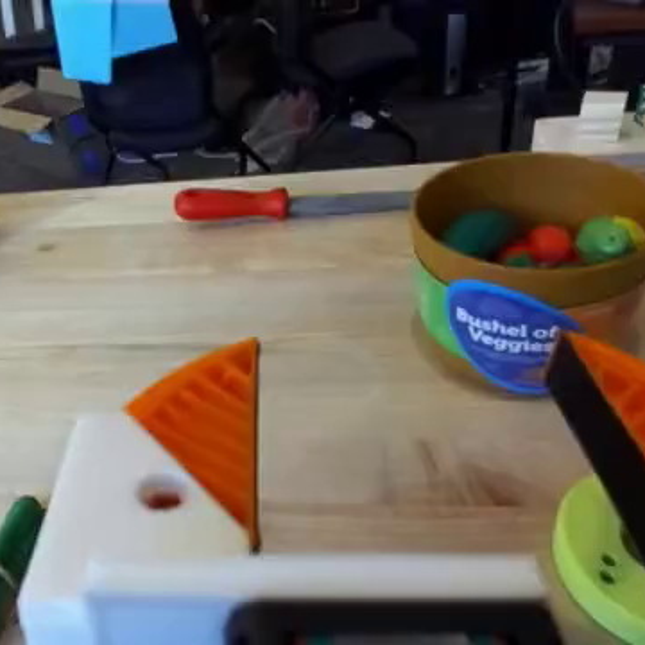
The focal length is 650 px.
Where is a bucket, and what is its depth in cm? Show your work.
Pixel: (493, 307)
Endpoints: (412, 228), (638, 303)
Size in pixels = sqrt((638 - 412)^2 + (303 - 228)^2) = 238 px
Actual size ≈ 12.4 cm
Depth = focal length * actual size / size in pixels = 650 * 12.4 / 238 = 33.9 cm
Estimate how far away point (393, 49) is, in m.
2.31
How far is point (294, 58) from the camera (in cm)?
233.5
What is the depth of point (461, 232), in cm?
40.0
